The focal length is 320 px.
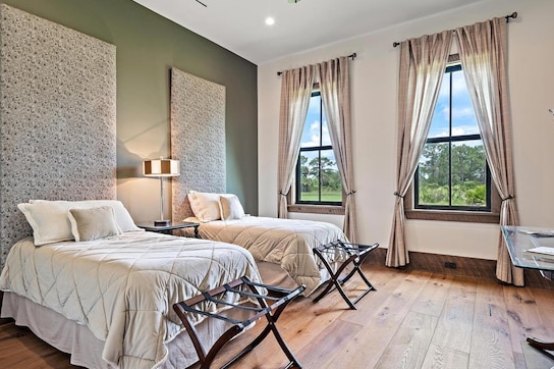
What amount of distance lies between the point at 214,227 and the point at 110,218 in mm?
1170

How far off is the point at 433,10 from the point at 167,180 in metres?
3.89

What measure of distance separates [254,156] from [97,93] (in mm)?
2735

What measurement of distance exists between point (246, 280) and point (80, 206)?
176 centimetres

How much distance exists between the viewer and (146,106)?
12.5 ft

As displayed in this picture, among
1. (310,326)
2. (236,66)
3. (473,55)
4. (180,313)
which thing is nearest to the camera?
(180,313)

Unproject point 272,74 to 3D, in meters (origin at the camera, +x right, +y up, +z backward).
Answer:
(-0.08, 1.86, -5.49)

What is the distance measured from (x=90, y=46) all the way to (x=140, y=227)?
1900 millimetres

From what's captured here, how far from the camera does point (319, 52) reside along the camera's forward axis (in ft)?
16.3

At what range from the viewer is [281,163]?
5254 millimetres

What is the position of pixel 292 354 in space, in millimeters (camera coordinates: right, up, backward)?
(99, -1068, -1970)

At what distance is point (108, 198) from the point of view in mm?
3361

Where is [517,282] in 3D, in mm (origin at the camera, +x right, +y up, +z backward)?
(2552, -1045, -3383)

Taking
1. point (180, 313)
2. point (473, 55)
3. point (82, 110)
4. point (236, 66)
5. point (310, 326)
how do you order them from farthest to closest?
point (236, 66), point (473, 55), point (82, 110), point (310, 326), point (180, 313)

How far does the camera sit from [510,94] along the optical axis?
360 cm

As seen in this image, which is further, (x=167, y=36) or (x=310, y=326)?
(x=167, y=36)

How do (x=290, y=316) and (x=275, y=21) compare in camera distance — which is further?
(x=275, y=21)

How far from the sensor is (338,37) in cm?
464

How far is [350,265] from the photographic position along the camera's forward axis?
163 inches

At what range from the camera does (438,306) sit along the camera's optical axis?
2872 millimetres

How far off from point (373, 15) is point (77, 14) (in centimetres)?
332

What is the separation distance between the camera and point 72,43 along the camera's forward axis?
10.1ft

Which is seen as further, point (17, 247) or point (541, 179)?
point (541, 179)
